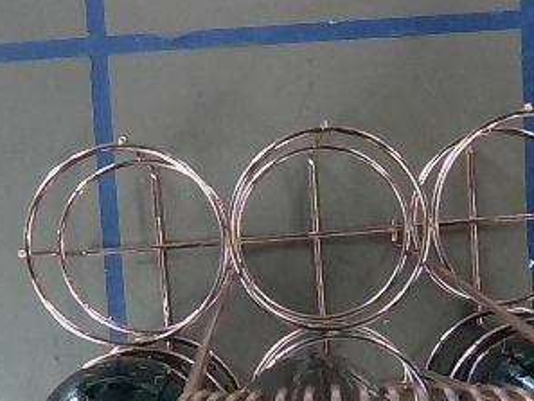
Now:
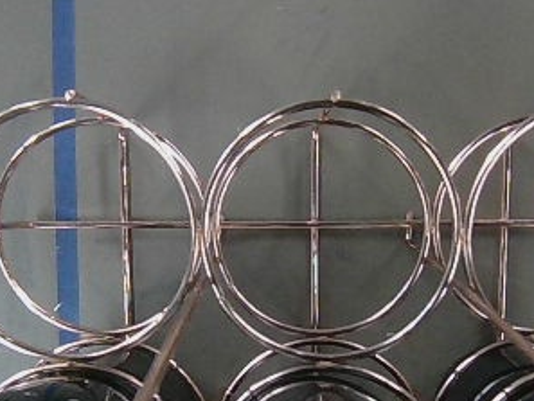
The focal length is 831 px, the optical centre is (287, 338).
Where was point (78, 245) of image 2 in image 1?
[123, 267]
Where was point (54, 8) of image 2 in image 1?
[92, 77]
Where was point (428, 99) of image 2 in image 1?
[401, 126]
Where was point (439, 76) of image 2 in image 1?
[408, 106]
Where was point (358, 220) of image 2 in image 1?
[352, 228]
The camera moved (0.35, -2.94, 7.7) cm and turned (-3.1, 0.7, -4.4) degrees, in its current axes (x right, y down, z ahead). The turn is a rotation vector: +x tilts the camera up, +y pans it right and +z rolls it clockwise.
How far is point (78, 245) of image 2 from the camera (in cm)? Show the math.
In image 1: (123, 267)
Lens distortion: small
Without the rotation = (123, 267) rotated by (3.1, -0.7, 4.4) degrees = (119, 208)
Shift in x = 119 - 78 = 41 px
Pixels from centre = 119 - 287 = -168 px
Depth = (focal length * move right - pixels from centre * move ahead) / shift = (831 * 0.35 - (-168) * 7.7) / 41 = (290.85 - (-1293.6)) / 41 = 1584.45 / 41 = 38.6 cm
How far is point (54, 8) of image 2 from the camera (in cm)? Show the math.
In image 1: (92, 77)
Lens distortion: small
Without the rotation = (92, 77) rotated by (3.1, -0.7, 4.4) degrees = (100, 11)
Shift in x = 100 - 54 = 46 px
Pixels from centre = 100 - 287 = -187 px
Depth = (focal length * move right - pixels from centre * move ahead) / shift = (831 * 0.35 - (-187) * 7.7) / 46 = (290.85 - (-1439.9)) / 46 = 1730.75 / 46 = 37.6 cm
